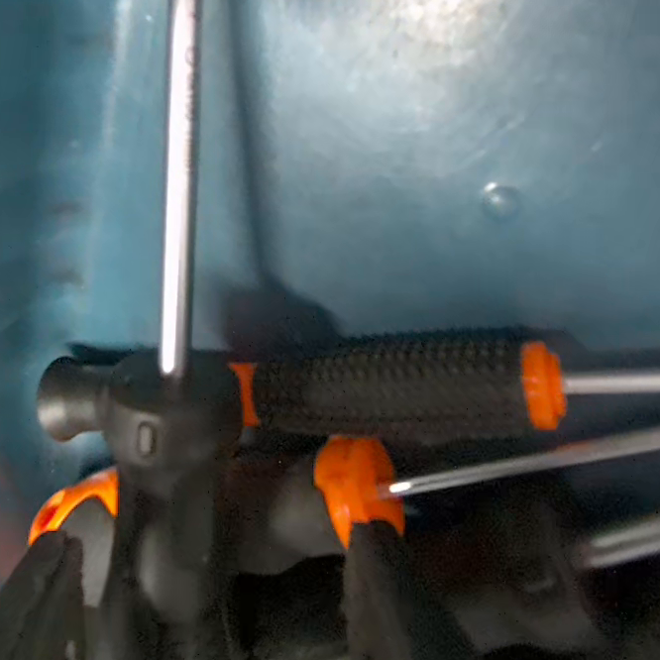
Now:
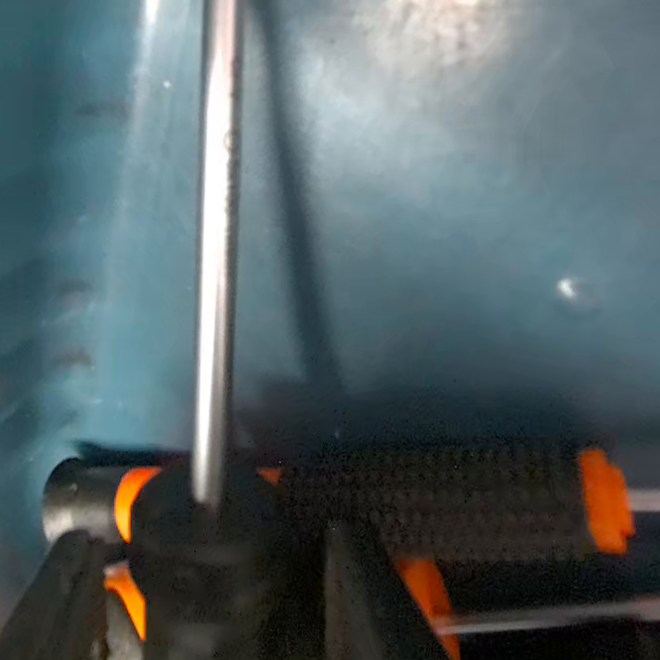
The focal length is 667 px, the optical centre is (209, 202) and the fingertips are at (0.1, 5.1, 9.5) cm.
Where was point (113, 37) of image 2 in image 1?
out of view
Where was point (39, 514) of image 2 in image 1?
[34, 416]
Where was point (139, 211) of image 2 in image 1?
[123, 137]
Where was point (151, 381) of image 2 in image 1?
[132, 294]
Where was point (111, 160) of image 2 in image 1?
[99, 89]
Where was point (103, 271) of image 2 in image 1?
[92, 193]
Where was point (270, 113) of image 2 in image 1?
[229, 40]
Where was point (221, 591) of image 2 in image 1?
[181, 443]
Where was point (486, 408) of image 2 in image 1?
[432, 309]
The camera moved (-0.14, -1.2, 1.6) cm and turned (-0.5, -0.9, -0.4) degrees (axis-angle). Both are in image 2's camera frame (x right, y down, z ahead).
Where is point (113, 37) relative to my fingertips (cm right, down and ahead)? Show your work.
In image 1: out of view, so can't triangulate
Depth ≈ 8.4 cm
Right of the camera ≈ -1.2 cm
Down from the camera ≈ -1.9 cm
Offset = (right, down, depth) - fingertips = (-1.2, -1.9, 8.4) - (0.1, 5.1, 9.5) = (-1.3, -7.0, -1.1) cm
If I closed now, would that point be between the fingertips? no
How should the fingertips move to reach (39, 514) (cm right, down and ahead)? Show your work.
In image 1: (34, 416)
Lens distortion: small
With the camera's turn undone = (34, 416) rotated by (0.5, 0.9, 0.4) degrees = (44, 408)
Parallax in y = 408 - 514 = -106 px
Pixels from centre = 408 - 202 = 206 px
Depth = (focal length · move down - pixels from centre · move ahead) / parallax = (667 · (-1.2) - 206 · 1.6) / (-106) = (-800.4 - 329.6) / (-106) = -1130 / (-106) = 10.7 cm
Right of the camera ≈ -2.7 cm
Down from the camera ≈ 4.7 cm
Offset = (right, down, depth) - fingertips = (-2.7, 4.7, 10.7) - (0.1, 5.1, 9.5) = (-2.8, -0.4, 1.2) cm
If I closed now, would that point be between the fingertips? maybe
